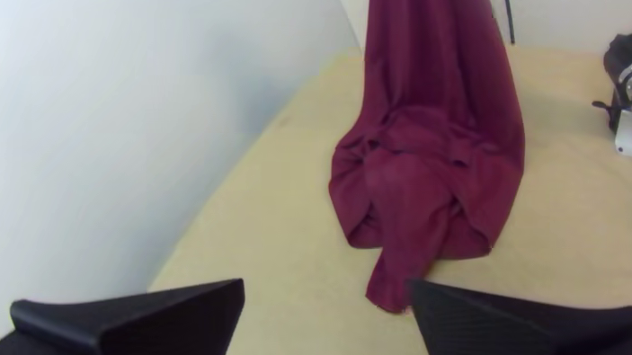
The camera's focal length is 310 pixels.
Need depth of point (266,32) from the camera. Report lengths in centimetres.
78.0 centimetres
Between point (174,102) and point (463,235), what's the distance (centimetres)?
60.7 centimetres
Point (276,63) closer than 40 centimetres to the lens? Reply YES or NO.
NO
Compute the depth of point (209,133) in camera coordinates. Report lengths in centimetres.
69.6 centimetres
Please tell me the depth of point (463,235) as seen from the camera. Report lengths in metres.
0.306 metres
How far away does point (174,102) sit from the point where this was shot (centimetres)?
61.7 centimetres
